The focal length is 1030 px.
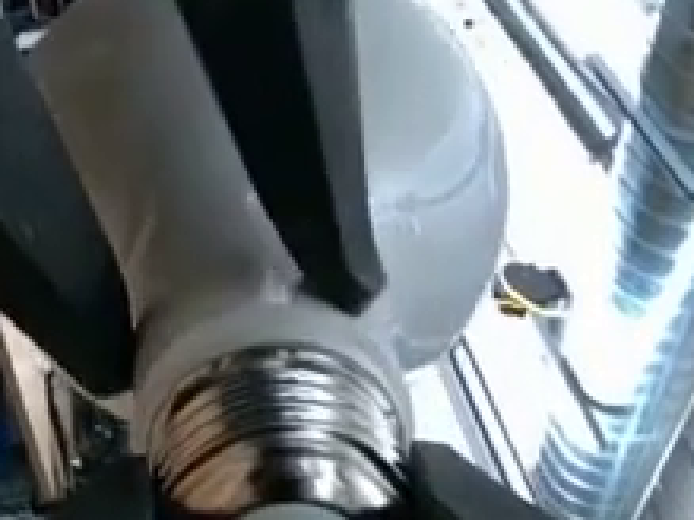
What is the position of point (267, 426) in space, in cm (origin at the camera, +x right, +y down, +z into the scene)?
(-0.8, 1.6, 9.8)

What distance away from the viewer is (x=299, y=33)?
0.314 ft

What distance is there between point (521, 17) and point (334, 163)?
4018mm

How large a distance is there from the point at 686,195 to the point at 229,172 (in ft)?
11.091

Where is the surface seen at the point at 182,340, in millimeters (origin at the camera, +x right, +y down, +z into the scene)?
(-18, 9, 109)

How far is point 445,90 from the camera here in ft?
0.437

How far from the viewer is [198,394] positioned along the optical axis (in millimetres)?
103

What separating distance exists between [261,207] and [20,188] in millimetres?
27

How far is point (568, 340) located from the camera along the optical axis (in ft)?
13.238

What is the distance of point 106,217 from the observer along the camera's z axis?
0.403 feet

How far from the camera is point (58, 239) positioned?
11.1 cm

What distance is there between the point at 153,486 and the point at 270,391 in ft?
0.049

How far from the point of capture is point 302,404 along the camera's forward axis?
10.1 cm

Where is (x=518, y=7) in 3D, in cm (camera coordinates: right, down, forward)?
(60.4, -92.0, 401.8)

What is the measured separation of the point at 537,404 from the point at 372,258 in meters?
4.221

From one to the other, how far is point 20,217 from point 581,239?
12.762 feet

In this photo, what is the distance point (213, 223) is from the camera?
4.64 inches

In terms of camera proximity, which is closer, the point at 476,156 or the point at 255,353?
the point at 255,353

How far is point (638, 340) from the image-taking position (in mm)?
3660
